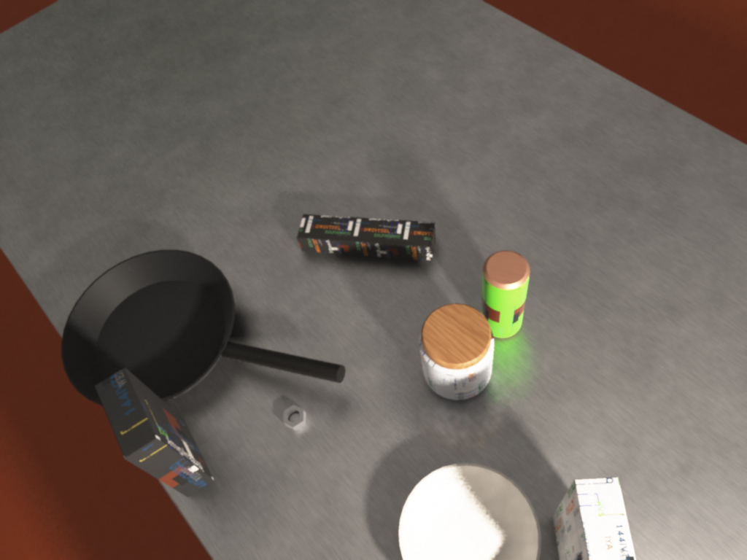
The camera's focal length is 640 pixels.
[INFO] nearer the camera, the box at [152, 434] or the nut at [290, 413]: the box
[INFO] the can at [504, 292] z-depth: 28.8 inches
[INFO] the surface at [95, 504] camera range: 61.5 inches
[INFO] 3D dist the can at [504, 292] to the box at [152, 434]: 16.0 inches
[INFO] viewer distance to the surface at [113, 310]: 36.7 inches
[INFO] the surface at [23, 191]/the surface at [563, 263] closer to camera: the surface at [563, 263]
